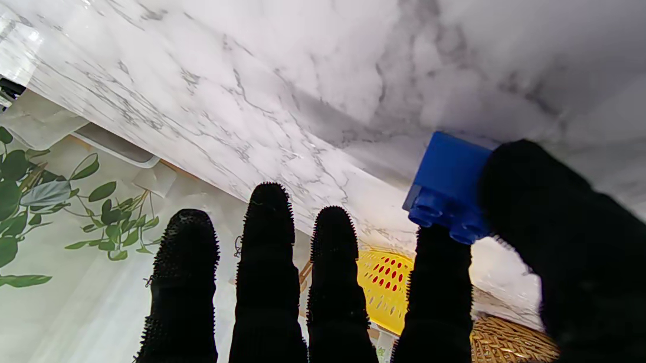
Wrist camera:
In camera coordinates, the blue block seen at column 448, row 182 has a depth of 8.7cm.
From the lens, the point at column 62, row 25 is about 17.6cm away.
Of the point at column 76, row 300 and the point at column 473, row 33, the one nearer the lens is the point at column 473, row 33.
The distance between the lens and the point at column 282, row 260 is 10.0cm.
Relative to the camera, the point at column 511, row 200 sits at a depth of 6.6cm.
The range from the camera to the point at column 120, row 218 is 68.2cm.
